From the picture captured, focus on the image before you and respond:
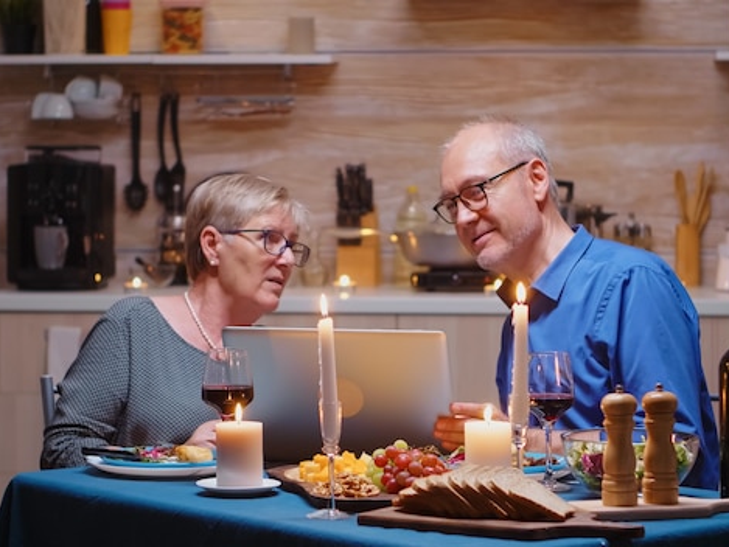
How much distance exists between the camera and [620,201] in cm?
505

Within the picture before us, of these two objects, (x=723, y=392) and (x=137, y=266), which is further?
(x=137, y=266)

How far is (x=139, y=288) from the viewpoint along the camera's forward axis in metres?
4.67

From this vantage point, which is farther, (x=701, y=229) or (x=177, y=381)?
(x=701, y=229)

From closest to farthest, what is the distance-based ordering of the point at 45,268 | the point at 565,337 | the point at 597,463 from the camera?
1. the point at 597,463
2. the point at 565,337
3. the point at 45,268

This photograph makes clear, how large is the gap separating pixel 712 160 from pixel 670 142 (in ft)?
0.46

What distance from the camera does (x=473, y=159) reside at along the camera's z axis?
120 inches

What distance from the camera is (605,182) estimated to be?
5045 mm

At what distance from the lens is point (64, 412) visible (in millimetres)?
2959

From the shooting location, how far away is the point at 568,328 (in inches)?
116

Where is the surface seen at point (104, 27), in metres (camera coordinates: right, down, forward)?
(-0.79, -0.75, 4.91)

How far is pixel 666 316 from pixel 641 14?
236cm

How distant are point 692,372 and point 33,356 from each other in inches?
92.2

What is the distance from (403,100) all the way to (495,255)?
2.05m

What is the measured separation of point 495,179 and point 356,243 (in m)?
1.91

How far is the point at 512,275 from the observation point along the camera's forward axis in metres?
3.12

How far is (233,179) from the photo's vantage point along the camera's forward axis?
3.25 meters

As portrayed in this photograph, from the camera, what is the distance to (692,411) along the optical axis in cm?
273

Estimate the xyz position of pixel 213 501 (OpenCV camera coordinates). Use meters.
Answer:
(-0.21, 0.32, 2.27)

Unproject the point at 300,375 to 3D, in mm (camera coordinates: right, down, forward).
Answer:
(-101, 162, 2573)

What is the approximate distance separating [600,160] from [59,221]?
1.67 metres

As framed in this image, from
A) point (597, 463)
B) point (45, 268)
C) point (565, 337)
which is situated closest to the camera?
point (597, 463)

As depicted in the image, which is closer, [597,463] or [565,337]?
[597,463]
